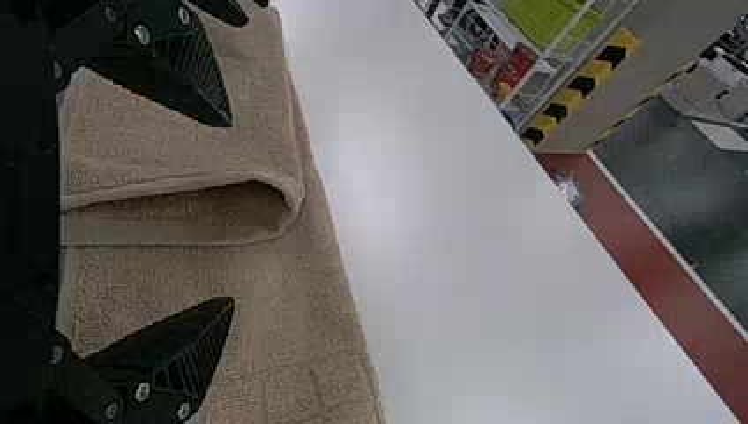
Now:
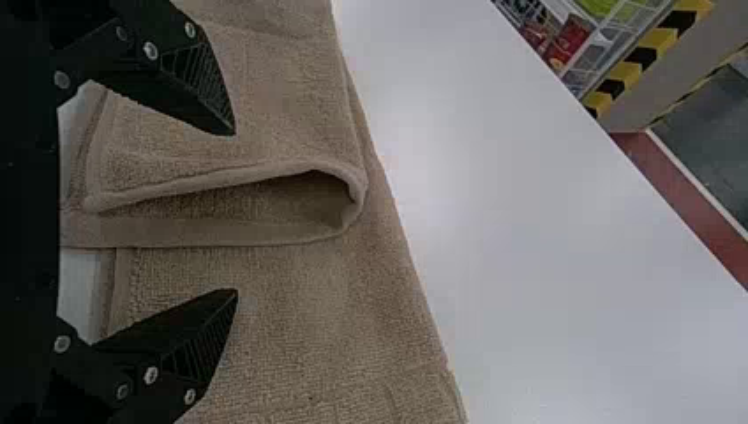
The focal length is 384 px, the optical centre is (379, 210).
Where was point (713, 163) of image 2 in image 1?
[644, 184]
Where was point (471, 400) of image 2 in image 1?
[391, 381]
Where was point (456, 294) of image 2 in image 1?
[384, 291]
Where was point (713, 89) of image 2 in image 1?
[644, 117]
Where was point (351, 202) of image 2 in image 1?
[287, 209]
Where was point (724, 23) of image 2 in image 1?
[648, 61]
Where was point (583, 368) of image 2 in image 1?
[492, 356]
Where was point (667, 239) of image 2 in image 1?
[577, 248]
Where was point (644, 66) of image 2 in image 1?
[584, 93]
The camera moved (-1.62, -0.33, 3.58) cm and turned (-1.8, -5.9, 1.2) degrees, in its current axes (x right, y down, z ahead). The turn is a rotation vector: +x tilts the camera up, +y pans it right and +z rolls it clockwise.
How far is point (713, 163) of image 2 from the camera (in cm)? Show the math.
Match in image 1: (644, 184)
Lens distortion: small
With the camera's turn undone = (644, 184) rotated by (1.8, 5.9, -1.2) degrees = (707, 163)
Shift in x = 707 - 713 = -6 px, too small to triangulate
Estimated depth ≈ 291.3 cm
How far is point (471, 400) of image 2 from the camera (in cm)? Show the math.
Match in image 1: (391, 381)
Lens distortion: small
With the camera's turn undone = (391, 381) rotated by (1.8, 5.9, -1.2) degrees = (434, 367)
Shift in x = 434 - 471 = -37 px
Pixels from centre = 434 - 379 = 55 px
Depth = (focal length × move right - pixels from centre × move ahead) / shift = (384 × (-1.62) - 55 × 3.58) / (-37) = (-622.08 - 196.9) / (-37) = -818.98 / (-37) = 22.1 cm
